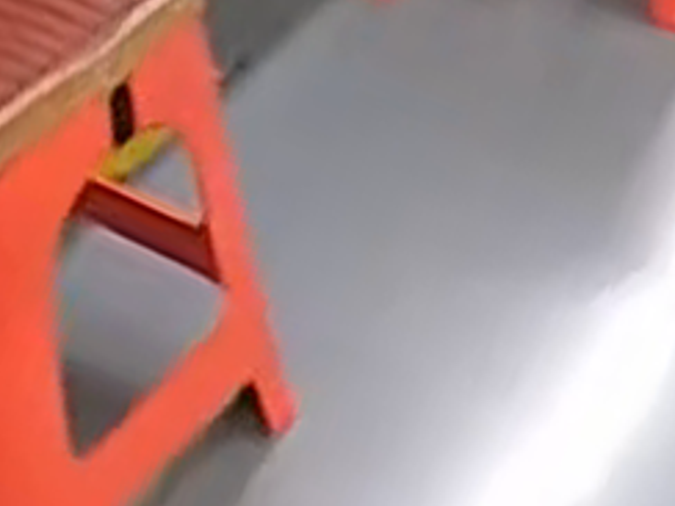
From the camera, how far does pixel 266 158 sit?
237.5 centimetres

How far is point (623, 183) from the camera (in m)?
2.416

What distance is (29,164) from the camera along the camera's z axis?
58.33 inches

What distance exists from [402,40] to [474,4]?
0.085m

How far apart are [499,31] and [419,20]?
0.288 ft

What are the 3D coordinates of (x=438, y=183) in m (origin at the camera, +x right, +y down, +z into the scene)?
(0.111, -0.076, 2.409)

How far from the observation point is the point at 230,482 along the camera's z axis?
1894 millimetres

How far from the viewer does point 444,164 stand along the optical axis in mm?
2400

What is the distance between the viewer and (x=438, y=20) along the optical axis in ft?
7.735

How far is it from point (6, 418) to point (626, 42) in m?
1.021

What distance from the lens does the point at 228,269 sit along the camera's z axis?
172.8cm

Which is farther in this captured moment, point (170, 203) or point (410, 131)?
point (410, 131)

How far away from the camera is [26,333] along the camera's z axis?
5.127ft

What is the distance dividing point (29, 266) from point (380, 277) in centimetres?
91.9

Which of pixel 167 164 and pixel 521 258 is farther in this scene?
pixel 521 258

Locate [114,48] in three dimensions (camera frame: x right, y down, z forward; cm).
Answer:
(-15.0, -13.8, 145.9)

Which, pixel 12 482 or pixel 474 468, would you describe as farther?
pixel 474 468

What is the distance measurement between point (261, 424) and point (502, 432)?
67.0cm

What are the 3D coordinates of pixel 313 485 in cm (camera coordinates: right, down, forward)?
(-2.7, 26.2, 245.4)

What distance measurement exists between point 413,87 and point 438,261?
0.201 metres

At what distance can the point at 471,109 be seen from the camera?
7.828 feet
